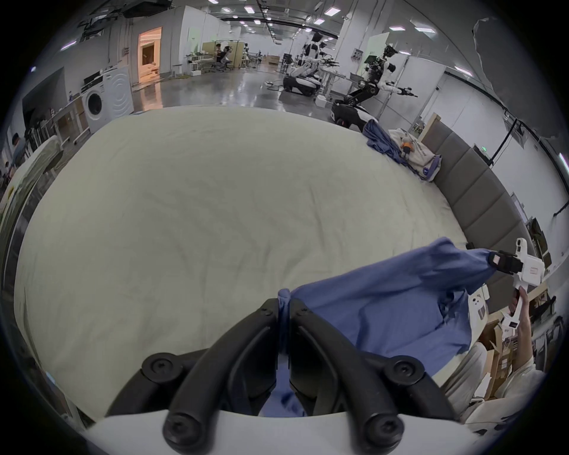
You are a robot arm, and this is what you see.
Would you say the point at x=381, y=148 lies more than 50cm from where the camera is? Return a boolean.
true

Find which of the point at x=225, y=165 and the point at x=255, y=219 lies farther from the camera.
point at x=225, y=165

is the point at x=236, y=89 nearer to camera compared to the point at x=138, y=201
Return a boolean.
false

In the actual world, the point at x=225, y=165 is how far from the point at x=235, y=94, in cm?
299.4

checking depth order, the point at x=235, y=94 or the point at x=294, y=82 nearer the camera?
point at x=235, y=94

